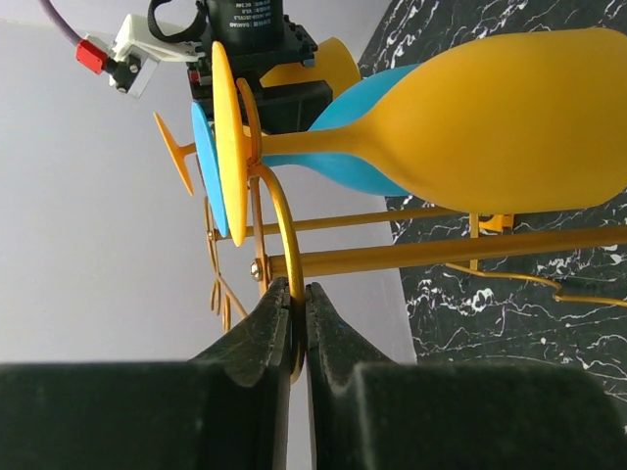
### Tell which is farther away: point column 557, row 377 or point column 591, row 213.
My answer is point column 591, row 213.

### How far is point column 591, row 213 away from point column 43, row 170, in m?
Estimated: 0.698 metres.

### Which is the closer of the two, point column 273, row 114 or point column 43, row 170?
Point column 273, row 114, it seems.

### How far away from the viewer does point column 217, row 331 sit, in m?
Depth: 0.609 metres.

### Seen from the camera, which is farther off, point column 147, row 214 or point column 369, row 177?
The farther one is point column 147, row 214.

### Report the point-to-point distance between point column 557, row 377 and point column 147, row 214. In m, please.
approx 0.665 metres

